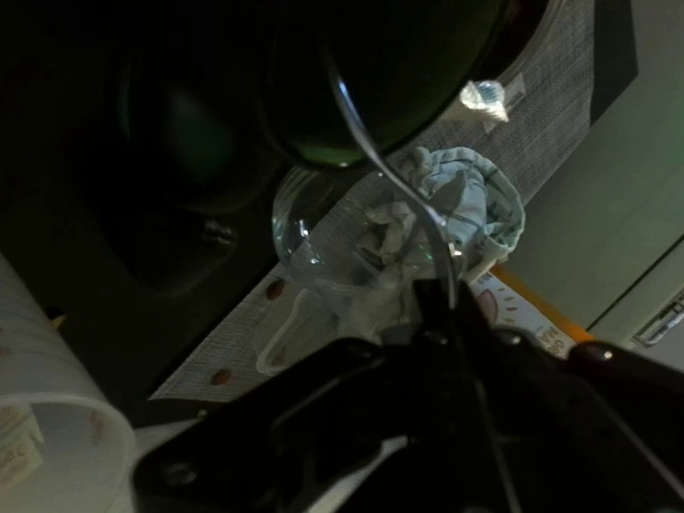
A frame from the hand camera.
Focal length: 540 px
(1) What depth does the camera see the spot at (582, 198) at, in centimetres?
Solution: 70.3 cm
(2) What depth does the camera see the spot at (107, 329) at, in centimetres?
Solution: 31.0 cm
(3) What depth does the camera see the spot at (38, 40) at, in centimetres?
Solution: 18.4 cm
